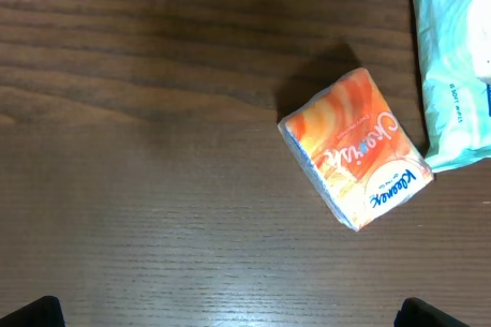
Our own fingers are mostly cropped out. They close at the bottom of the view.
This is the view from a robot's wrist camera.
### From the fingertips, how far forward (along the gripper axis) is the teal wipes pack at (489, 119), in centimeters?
approximately 10.8 centimeters

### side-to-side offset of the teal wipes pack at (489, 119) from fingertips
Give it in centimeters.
right: 13.6 centimeters

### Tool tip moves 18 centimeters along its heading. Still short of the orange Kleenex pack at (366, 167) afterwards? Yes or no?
no

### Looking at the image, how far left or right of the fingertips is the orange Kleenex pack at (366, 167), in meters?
right: 0.072 meters

